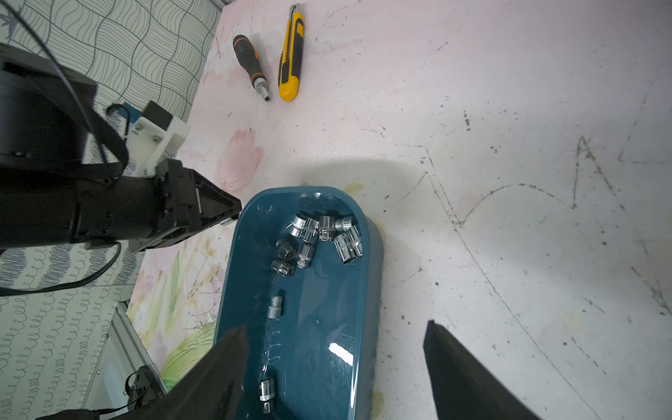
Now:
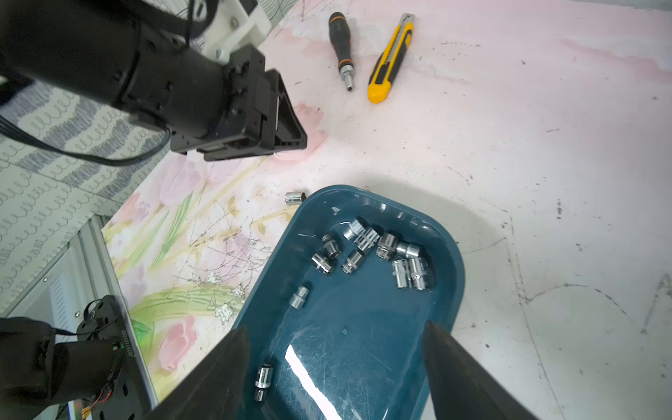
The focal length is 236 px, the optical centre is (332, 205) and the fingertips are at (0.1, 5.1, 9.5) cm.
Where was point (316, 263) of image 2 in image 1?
[275, 270]
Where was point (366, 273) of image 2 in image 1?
[319, 260]
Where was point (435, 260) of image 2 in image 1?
[359, 224]
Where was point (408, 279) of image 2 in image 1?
[350, 250]
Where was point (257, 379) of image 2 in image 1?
[260, 393]
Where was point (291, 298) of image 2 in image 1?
[268, 311]
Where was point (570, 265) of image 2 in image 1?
[490, 170]
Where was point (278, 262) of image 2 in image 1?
[235, 282]
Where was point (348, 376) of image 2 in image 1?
[328, 361]
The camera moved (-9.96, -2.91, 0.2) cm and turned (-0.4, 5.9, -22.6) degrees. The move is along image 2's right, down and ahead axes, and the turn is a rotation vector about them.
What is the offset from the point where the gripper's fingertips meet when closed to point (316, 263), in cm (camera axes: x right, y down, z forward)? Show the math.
Same point in image 1: (275, 270)
Lens distortion: small
Without the rotation = (275, 270) rotated by (0.4, -5.9, 22.6) degrees = (228, 238)
Disparity in x = 228 - 316 = -88 px
Pixels from centre = 228 - 332 = -104 px
Depth = (focal length * move right - pixels from centre * move ahead) / disparity = (236 * (-9.96) - (-104) * 0.2) / (-88) = (-2350.56 - (-20.8)) / (-88) = -2329.76 / (-88) = 26.5 cm
Right of the camera ~ -1.8 cm
Down from the camera ~ 6.1 cm
Offset = (right, down, depth) - fingertips = (-1.8, 6.1, 26.5) - (0.1, 5.1, 9.5) = (-1.9, 1.0, 17.0) cm
Would closing now pinch that exact spot? no
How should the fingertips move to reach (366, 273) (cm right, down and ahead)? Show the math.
Same point in image 1: (319, 260)
Lens distortion: small
Without the rotation = (319, 260) rotated by (0.4, -5.9, 22.6) degrees = (275, 245)
Disparity in x = 275 - 366 = -91 px
Pixels from centre = 275 - 332 = -57 px
Depth = (focal length * move right - pixels from centre * move ahead) / disparity = (236 * (-9.96) - (-57) * 0.2) / (-91) = (-2350.56 - (-11.4)) / (-91) = -2339.16 / (-91) = 25.7 cm
Right of the camera ~ 3.7 cm
Down from the camera ~ 6.9 cm
Offset = (right, down, depth) - fingertips = (3.7, 6.9, 25.7) - (0.1, 5.1, 9.5) = (3.6, 1.8, 16.2) cm
Would closing now pinch that exact spot? no
